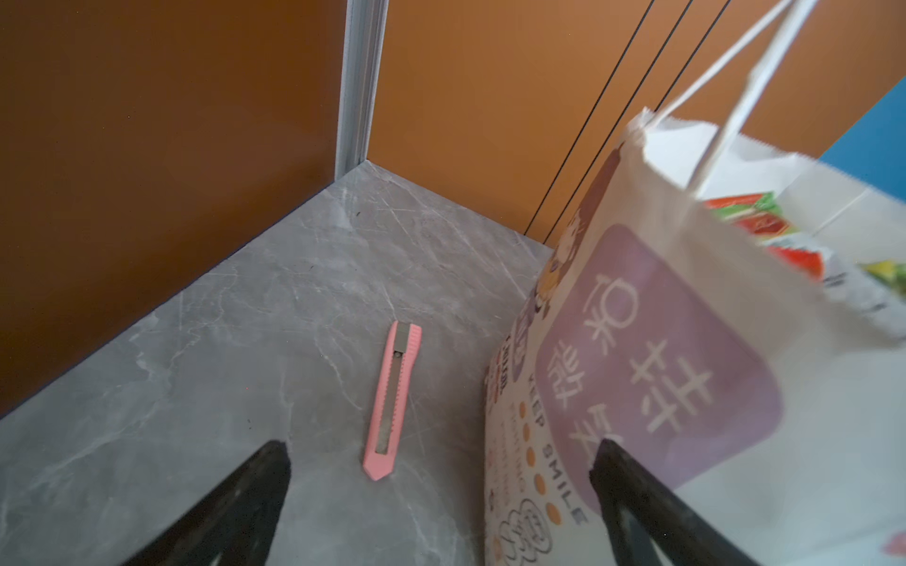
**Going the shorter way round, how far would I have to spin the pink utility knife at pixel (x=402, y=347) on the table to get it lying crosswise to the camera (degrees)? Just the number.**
84

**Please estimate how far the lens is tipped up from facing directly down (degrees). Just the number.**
49

